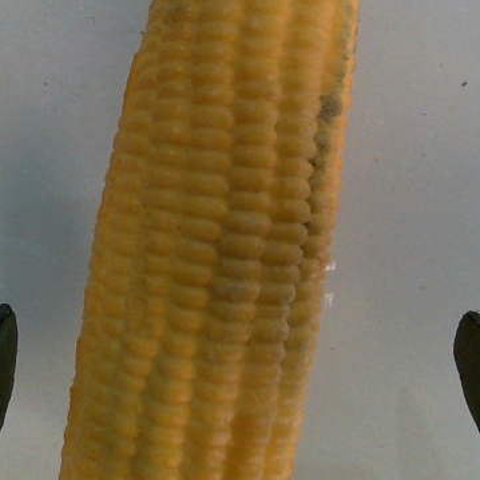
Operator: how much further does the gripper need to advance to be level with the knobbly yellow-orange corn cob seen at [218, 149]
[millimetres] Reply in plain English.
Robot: The approach depth from the fingertips to the knobbly yellow-orange corn cob is about 7 millimetres.
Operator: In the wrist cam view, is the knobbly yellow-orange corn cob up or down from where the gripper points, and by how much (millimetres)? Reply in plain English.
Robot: To bring the jaws onto the knobbly yellow-orange corn cob vertically in the wrist view, the gripper should travel 34 millimetres up.
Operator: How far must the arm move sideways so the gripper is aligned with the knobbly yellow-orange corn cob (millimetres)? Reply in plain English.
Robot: The sideways correction needed to align the end effector with the knobbly yellow-orange corn cob is 3 millimetres left.
